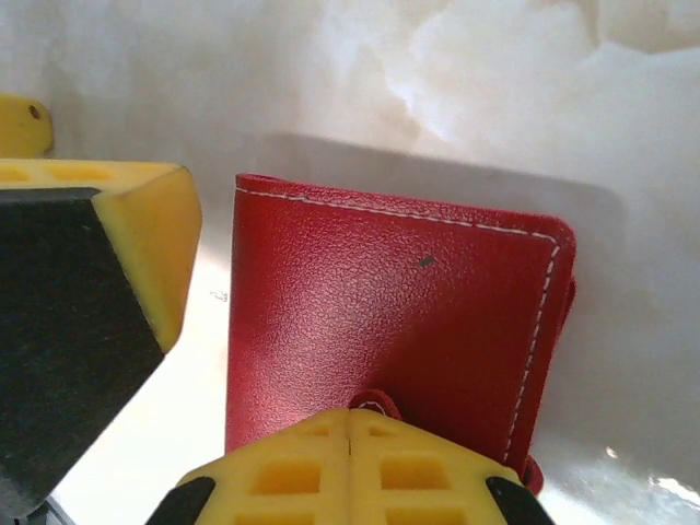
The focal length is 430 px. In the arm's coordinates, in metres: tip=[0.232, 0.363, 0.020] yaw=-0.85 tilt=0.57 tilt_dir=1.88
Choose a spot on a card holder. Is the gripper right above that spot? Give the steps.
Card holder: at (394, 317)
Where the gripper would land: (387, 394)
Error right in the image ≈ 0.008 m
Error up in the image ≈ 0.026 m
Image right, in the arm's axes = (cos(yaw), sin(yaw)) = (cos(-0.85), sin(-0.85)) = (0.660, -0.751)
Image up, in the arm's axes = (-sin(yaw), cos(yaw)) = (0.751, 0.660)
Move = error right × image right + error up × image up = 0.008 × (0.660, -0.751) + 0.026 × (0.751, 0.660) = (0.025, 0.011) m
New position = tip + move = (0.232, 0.363) + (0.025, 0.011) = (0.257, 0.374) m
Length of the move = √(0.025² + 0.011²) = 0.027 m
Lined up (within 0.02 m)? 0.027 ≥ 0.02, so no
